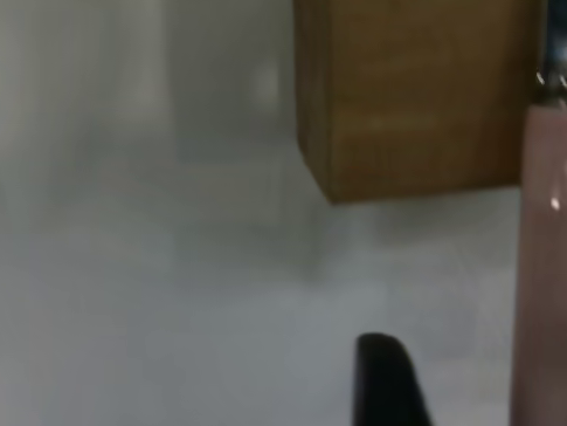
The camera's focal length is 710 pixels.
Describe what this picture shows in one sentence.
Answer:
A blurry close-up shows a brown wooden block on a pale, shiny surface, with a dark rounded tip at the bottom and a pinkish object along the right edge.
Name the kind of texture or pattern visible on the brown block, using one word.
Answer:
Woodgrain
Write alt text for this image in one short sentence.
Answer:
A brown block rests on a glossy, light grey surface.
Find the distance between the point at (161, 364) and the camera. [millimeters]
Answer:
around 155 mm
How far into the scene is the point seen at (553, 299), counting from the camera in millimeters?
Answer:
around 103 mm
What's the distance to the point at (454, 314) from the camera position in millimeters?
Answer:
around 161 mm
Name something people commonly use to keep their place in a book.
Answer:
A bookmark
